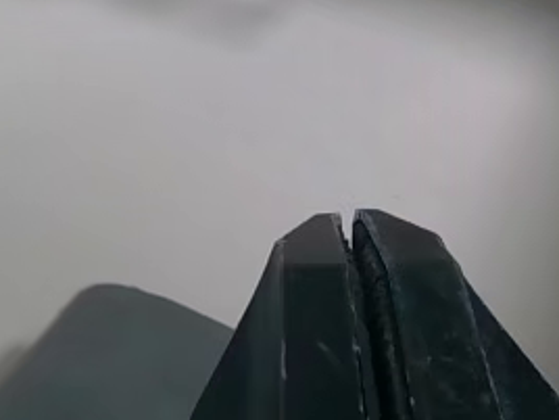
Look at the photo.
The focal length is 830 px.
> Tell me which of the point at [441, 379] and the point at [21, 268] is more distant from the lens.
point at [21, 268]
> camera to the point at [439, 316] distance pls
I need it in inches.
2.8
> In this picture, how far from the camera is the point at [436, 278], in inches?
3.0
> Is it the case that the point at [13, 352] lies farther from the camera than the point at [242, 40]? (yes/no)
No
> How far does the point at [115, 400] lie from the point of view of this shot, in inches?
7.4
> How far are the point at [242, 40] and the point at [21, 268] from each other, in inches?
5.2
